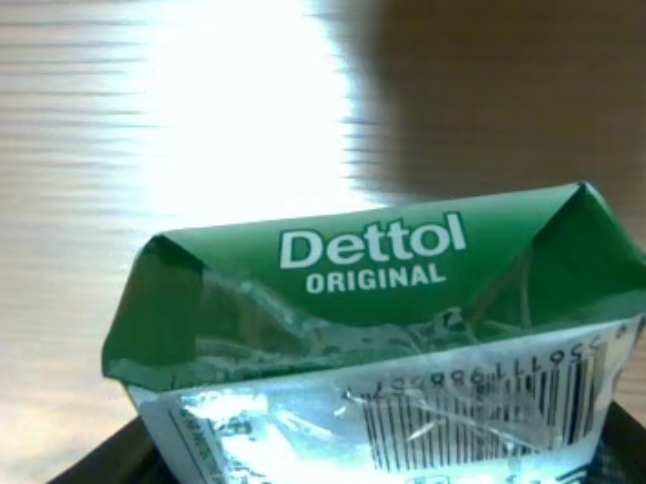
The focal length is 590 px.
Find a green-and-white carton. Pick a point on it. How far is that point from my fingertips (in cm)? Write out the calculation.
Where the fingertips would meet: pixel (382, 419), depth ≈ 9.5 cm
Green-and-white carton: pixel (366, 359), depth ≈ 5.8 cm
Forward = object depth − fingertip depth = 5.8 − 9.5 = -3.7 cm
Right of the fingertips ≈ -0.1 cm
Down from the fingertips ≈ -1.9 cm
Distance = √(forward² + right² + down²) = √((-3.7)² + (-0.1)² + (-1.9)²) = 4.2 cm
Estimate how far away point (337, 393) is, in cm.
6.0
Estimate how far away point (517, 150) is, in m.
0.13
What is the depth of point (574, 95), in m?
0.12
